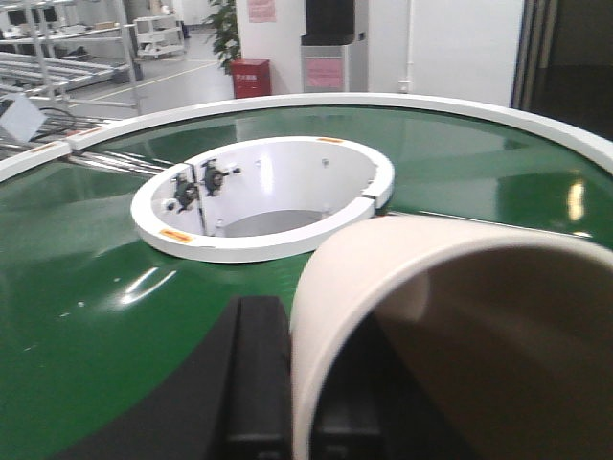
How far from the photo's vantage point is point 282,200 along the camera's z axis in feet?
4.582

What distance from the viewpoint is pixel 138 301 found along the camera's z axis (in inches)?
30.67

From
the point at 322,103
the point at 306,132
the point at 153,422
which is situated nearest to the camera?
the point at 153,422

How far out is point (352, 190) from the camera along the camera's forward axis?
124.8cm

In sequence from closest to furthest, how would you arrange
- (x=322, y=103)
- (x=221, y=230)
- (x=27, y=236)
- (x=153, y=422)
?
(x=153, y=422), (x=27, y=236), (x=221, y=230), (x=322, y=103)

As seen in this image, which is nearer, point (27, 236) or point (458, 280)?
point (458, 280)

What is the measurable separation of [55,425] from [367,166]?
2.782 ft

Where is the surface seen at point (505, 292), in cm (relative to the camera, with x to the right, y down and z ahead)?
(6.2, 2.5, 14.1)

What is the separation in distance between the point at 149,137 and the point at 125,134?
104 mm

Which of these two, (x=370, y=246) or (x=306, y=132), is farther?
(x=306, y=132)

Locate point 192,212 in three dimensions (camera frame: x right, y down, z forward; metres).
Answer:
(-0.272, 0.011, 1.241)

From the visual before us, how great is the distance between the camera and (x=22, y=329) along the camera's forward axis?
29.05 inches

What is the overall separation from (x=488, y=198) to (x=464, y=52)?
109.66 inches

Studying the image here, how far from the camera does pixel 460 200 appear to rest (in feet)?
3.334

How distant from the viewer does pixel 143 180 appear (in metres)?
1.255

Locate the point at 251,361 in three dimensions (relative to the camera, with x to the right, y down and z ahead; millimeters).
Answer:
(-9, 30, 93)

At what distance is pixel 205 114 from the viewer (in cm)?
176.2

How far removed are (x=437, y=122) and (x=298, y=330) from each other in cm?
150.2

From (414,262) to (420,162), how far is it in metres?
1.180

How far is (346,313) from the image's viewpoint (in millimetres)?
92

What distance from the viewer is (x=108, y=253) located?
36.29 inches

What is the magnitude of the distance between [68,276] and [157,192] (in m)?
0.309

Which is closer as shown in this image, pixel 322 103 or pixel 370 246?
pixel 370 246
